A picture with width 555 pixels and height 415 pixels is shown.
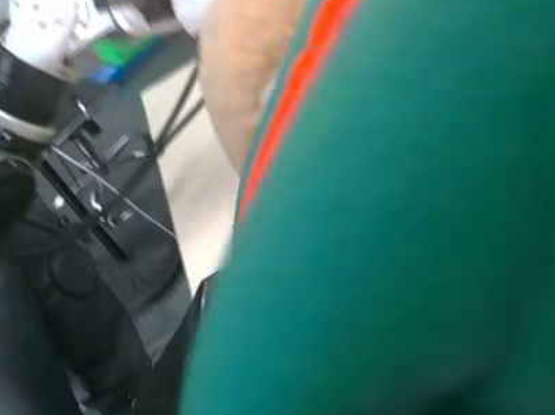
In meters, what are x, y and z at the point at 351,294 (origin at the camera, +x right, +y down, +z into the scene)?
(0.007, 0.008, 0.053)

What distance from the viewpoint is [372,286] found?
53mm

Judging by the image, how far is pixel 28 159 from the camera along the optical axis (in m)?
0.389

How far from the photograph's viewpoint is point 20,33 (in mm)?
360

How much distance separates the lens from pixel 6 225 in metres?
0.397

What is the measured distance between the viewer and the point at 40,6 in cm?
35.5

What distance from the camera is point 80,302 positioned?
0.762 m

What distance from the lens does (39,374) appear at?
0.644m

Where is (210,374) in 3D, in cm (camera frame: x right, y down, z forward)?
(-0.7, 1.8, 5.6)

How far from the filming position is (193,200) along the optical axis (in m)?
0.478

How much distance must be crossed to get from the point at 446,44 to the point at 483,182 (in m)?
0.013

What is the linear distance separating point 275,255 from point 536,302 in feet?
0.088

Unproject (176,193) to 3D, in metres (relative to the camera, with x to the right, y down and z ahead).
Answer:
(-0.094, -0.013, 0.501)

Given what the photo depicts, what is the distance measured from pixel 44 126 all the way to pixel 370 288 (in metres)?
0.384

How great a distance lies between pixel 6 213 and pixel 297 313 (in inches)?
15.51

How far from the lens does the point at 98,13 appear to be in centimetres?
33.8
